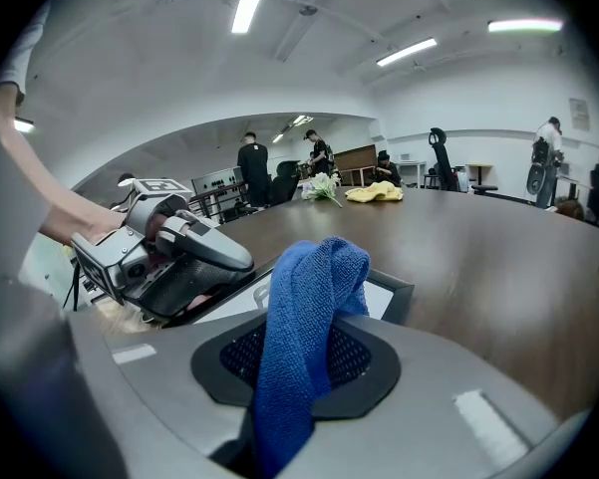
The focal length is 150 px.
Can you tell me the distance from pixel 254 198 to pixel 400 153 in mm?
4013

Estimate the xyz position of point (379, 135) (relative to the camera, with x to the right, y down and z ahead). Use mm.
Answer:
(2338, -3022, 3556)

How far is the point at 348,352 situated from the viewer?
68 millimetres

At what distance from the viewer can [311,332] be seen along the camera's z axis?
0.08 metres

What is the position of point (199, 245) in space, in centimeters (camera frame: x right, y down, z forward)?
(-9.9, 0.6, 13.3)

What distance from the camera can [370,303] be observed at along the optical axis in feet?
0.42

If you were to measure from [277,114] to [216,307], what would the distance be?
3419mm

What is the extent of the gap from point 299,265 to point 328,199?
0.55 m

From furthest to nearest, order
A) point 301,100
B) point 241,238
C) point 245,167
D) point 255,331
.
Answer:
point 301,100 → point 245,167 → point 241,238 → point 255,331

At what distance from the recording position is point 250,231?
1.430 feet

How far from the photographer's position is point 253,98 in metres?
2.05

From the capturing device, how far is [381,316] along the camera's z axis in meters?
0.11

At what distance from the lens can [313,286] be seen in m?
0.08

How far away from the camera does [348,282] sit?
8.8cm

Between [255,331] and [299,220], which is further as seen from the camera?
[299,220]

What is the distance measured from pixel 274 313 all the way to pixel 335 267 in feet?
0.14

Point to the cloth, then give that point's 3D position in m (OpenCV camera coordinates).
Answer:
[314, 279], at (0.008, 0.022, 0.082)

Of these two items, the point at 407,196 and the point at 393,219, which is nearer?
the point at 393,219
